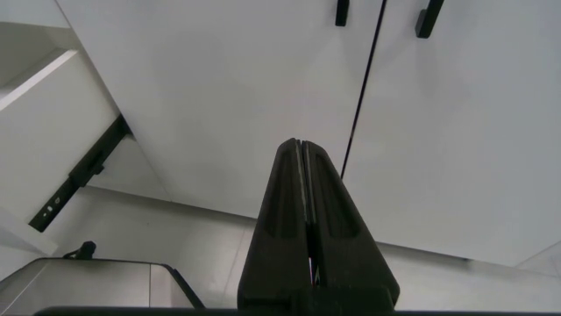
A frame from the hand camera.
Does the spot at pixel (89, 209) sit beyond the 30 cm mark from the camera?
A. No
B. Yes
B. Yes
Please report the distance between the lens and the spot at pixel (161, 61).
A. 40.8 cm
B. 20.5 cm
A. 40.8 cm
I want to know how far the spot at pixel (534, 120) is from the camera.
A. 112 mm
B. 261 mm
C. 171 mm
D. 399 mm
D. 399 mm
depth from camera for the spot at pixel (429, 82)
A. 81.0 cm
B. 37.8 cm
B. 37.8 cm
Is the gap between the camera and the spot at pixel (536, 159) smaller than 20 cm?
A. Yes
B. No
B. No
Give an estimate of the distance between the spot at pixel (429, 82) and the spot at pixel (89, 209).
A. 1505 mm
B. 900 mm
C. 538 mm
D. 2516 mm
B. 900 mm
